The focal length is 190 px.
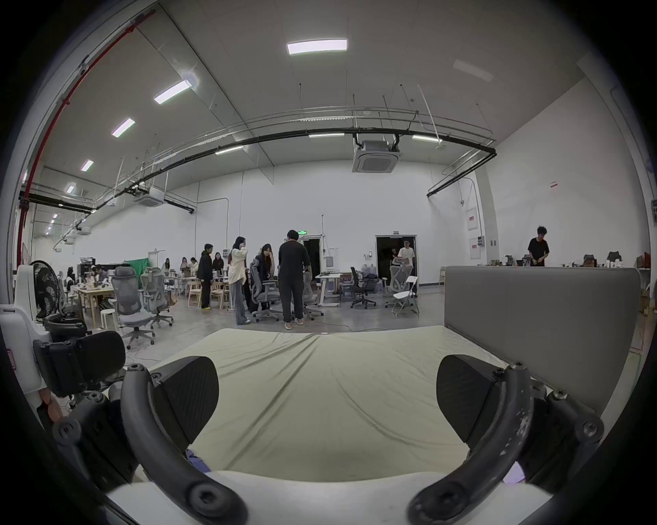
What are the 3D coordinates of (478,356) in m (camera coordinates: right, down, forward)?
(0.851, 0.531, 0.801)

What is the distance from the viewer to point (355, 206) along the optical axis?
7076 millimetres

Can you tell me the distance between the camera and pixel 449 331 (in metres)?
1.262

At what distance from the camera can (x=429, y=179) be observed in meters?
6.462

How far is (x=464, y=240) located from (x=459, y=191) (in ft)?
6.422

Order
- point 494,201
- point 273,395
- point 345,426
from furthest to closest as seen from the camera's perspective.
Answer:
point 494,201
point 273,395
point 345,426

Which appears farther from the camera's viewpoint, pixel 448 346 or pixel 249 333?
pixel 249 333

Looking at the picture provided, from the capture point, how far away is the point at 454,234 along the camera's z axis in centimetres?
631.3

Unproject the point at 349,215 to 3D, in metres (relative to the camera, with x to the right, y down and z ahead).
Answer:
(0.779, -1.784, 7.120)

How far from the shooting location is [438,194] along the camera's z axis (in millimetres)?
6400

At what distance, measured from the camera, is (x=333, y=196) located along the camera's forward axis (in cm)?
719.1

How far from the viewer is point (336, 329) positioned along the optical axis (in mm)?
3112

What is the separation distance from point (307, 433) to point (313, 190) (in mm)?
7596

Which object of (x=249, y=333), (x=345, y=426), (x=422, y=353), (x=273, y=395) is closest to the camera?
(x=345, y=426)

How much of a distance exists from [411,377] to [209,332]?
315.6cm

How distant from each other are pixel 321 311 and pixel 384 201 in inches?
189.66

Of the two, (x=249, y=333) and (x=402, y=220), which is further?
(x=402, y=220)

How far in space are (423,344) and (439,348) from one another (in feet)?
0.427

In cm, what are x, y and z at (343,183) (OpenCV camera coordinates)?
(55.4, -308.0, 713.1)

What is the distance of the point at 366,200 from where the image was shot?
22.945 feet

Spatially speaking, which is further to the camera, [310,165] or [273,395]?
[310,165]

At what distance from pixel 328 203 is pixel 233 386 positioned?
279.75 inches

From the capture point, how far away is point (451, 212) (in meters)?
6.309
